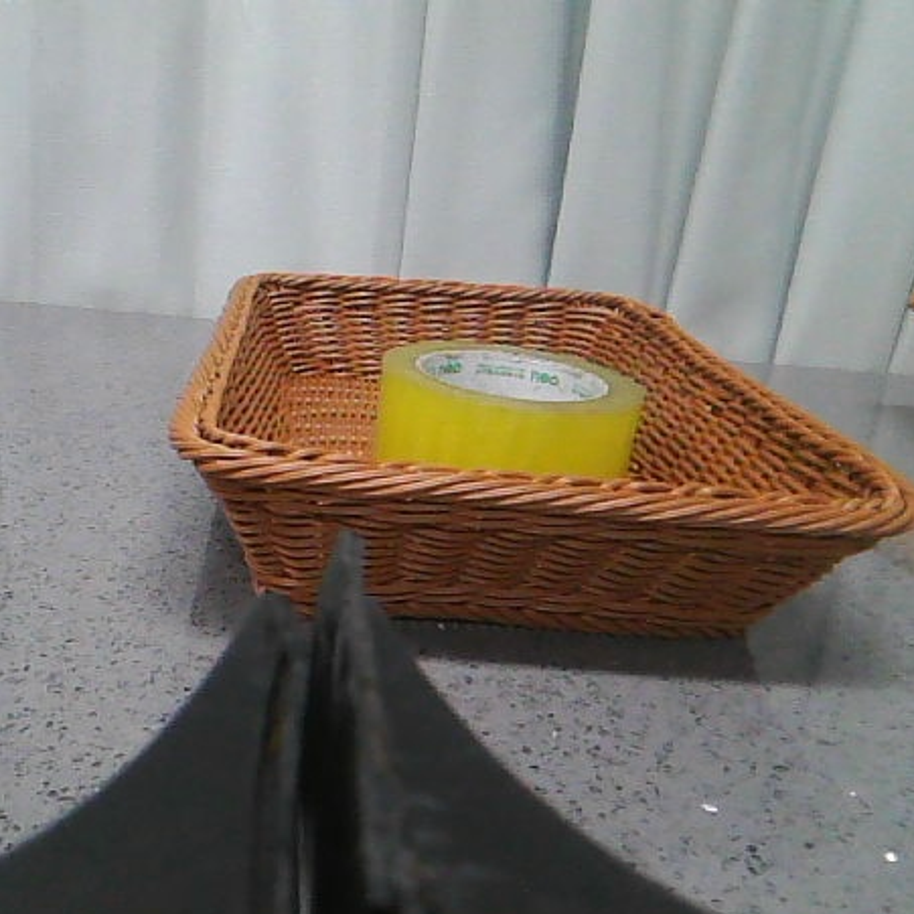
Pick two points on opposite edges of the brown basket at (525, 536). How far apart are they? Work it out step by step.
True size ≈ 23.9 cm
Edges: (170, 433), (906, 482)
Size in pixels = √((906 − 170)² + (482 − 433)²) = 738 px
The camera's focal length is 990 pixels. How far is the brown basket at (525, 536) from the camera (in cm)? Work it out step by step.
Depth = focal length × true size / size in pixels = 990 × 23.9 / 738 = 32.1 cm
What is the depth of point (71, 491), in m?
0.43
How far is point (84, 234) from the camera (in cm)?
76.6
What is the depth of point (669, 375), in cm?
49.8
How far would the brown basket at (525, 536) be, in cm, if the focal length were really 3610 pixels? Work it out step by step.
Depth = focal length × true size / size in pixels = 3610 × 23.9 / 738 = 116.9 cm
